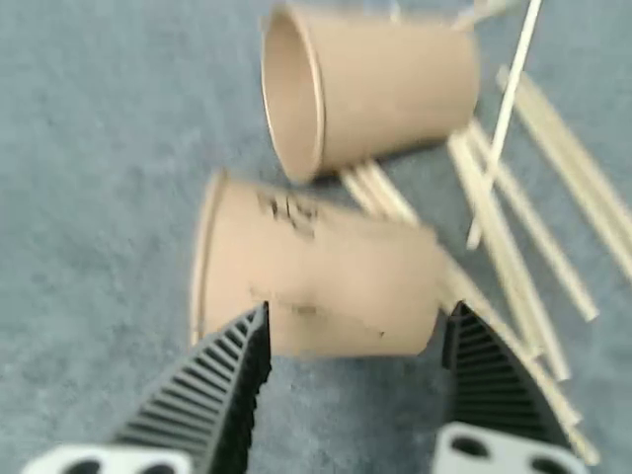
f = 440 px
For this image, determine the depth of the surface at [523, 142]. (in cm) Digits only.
24
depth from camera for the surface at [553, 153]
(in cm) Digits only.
24
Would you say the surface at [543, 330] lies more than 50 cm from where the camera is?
nope
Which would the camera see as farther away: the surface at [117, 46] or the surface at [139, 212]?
surface at [117, 46]
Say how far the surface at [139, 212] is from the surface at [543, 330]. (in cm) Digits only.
20
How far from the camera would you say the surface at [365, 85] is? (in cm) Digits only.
18
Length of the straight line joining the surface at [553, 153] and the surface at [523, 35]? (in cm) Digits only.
8
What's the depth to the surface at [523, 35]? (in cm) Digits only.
27
